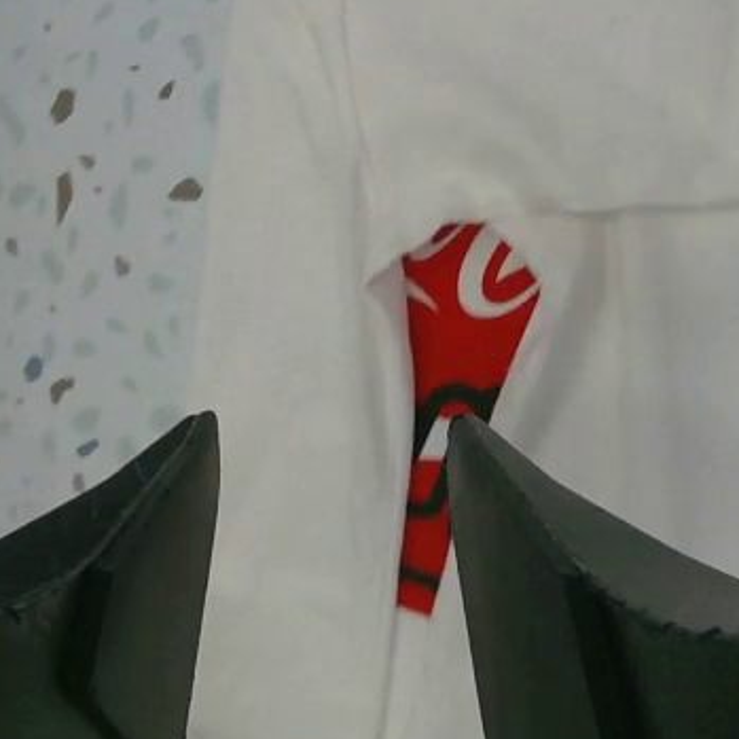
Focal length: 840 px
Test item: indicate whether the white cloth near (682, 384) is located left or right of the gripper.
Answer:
right
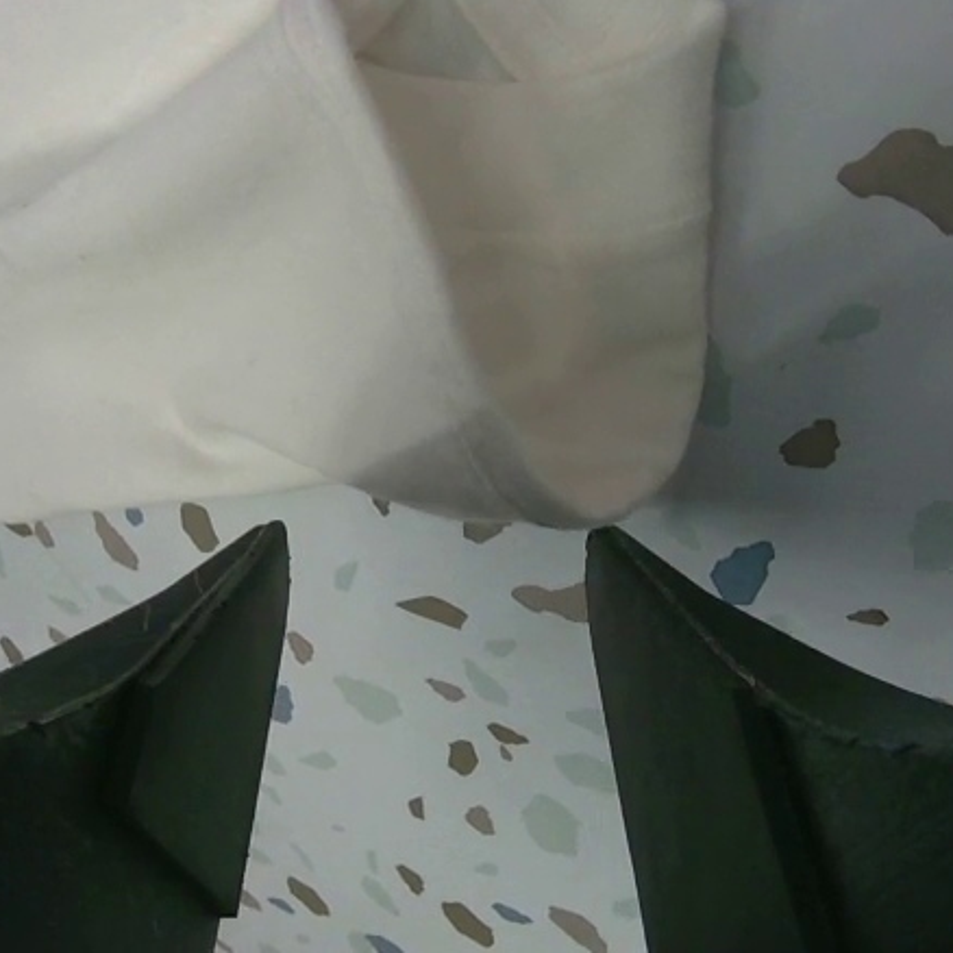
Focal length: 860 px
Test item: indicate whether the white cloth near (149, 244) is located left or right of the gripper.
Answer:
left
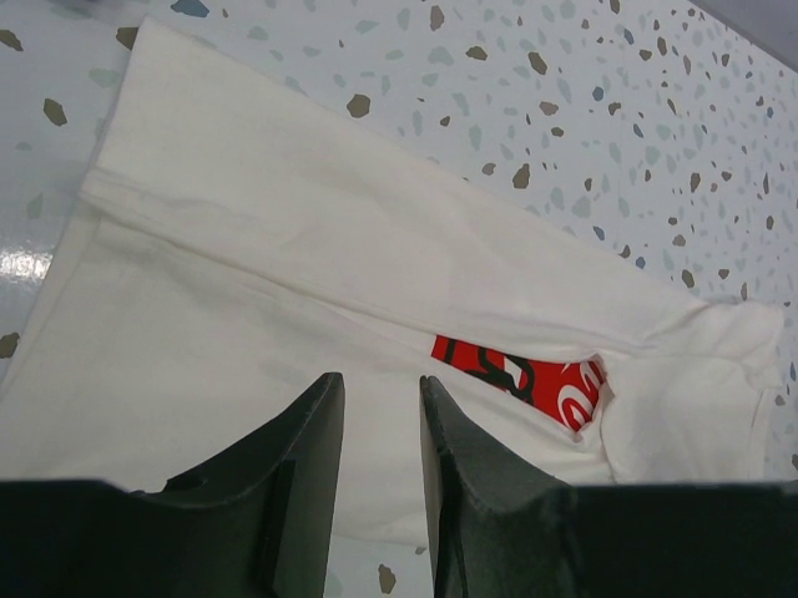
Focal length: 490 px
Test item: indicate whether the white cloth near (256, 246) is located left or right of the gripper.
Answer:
left
